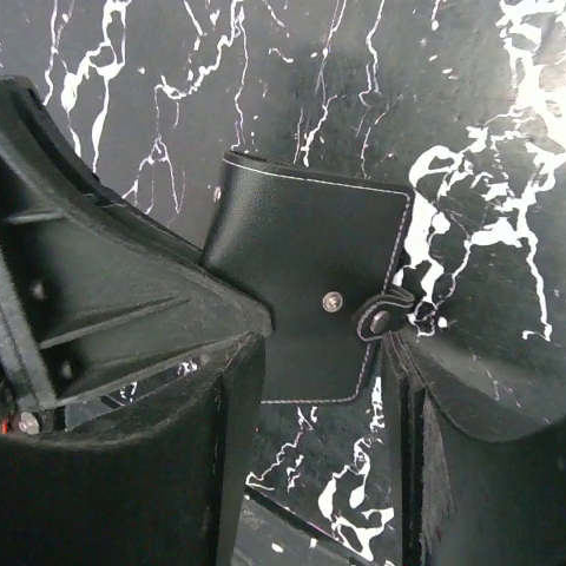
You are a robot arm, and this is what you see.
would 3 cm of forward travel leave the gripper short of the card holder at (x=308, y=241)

yes

